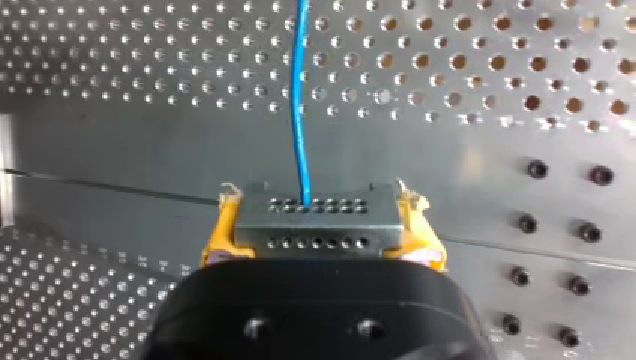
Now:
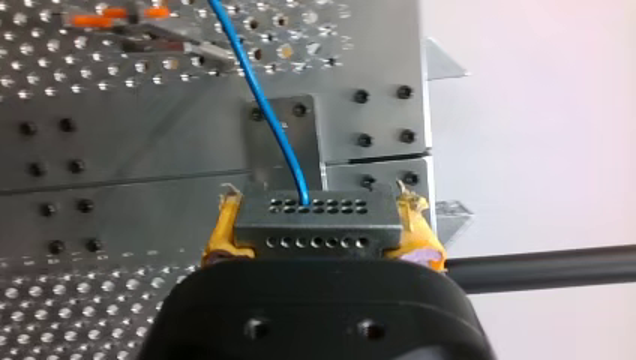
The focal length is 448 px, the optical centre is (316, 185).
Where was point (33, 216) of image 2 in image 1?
[493, 275]
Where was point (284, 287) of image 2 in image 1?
on the gripper
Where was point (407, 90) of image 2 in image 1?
out of view
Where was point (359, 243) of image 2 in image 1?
moved
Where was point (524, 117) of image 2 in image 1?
out of view
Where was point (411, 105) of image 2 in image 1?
out of view
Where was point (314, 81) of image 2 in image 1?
out of view
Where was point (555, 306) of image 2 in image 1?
out of view
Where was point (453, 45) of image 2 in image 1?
out of view
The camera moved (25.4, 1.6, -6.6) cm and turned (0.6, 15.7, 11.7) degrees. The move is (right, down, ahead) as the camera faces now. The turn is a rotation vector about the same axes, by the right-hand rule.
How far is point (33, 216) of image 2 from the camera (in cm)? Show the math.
In image 1: (493, 275)
Lens distortion: small
With the camera's turn undone = (493, 275) rotated by (-0.6, -15.7, -11.7) degrees = (377, 250)
Parallax in x = 377 − 33 = 344 px
Pixels from centre = 377 − 316 = 61 px
Depth = (focal length × move right − pixels from centre × move ahead) ÷ parallax = (448 × 25.4 − 61 × (-6.6)) ÷ 344 = (11379.2 − (-402.6)) ÷ 344 = 11781.8 ÷ 344 = 34.2 cm
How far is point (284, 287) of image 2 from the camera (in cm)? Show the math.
In image 1: it moves with the camera, so can't triangulate
Depth ≈ 8.3 cm
